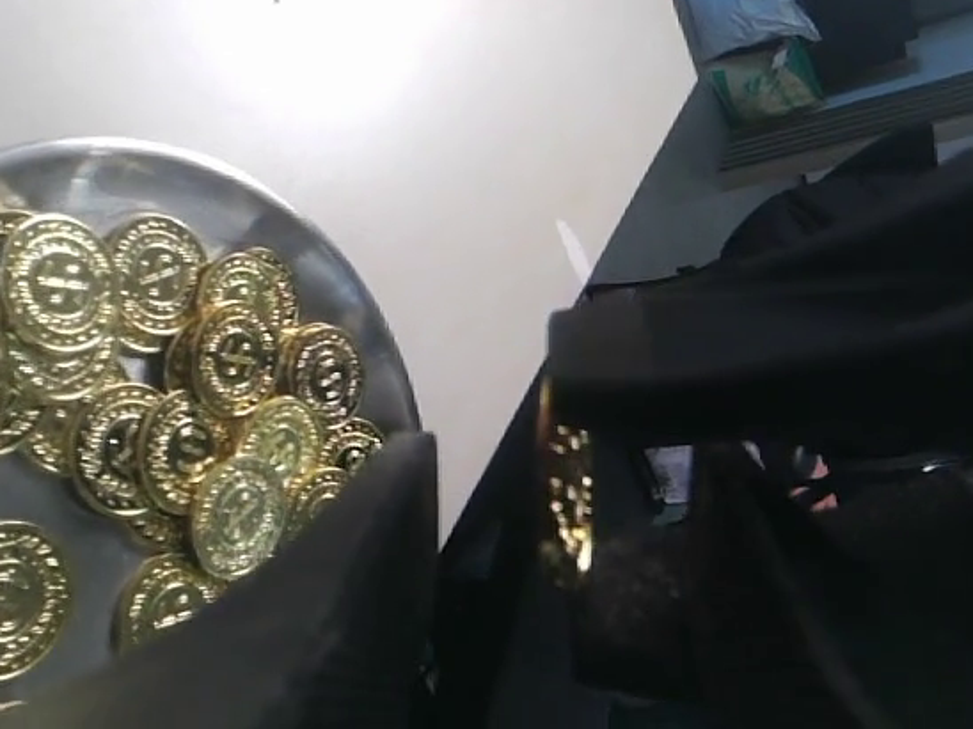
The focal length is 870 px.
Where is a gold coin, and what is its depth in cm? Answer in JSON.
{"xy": [32, 573], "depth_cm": 20.5}
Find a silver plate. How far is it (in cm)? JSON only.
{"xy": [100, 180], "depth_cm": 23.5}
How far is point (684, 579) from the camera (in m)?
0.118
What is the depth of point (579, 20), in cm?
59.3
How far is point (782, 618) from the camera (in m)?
0.079
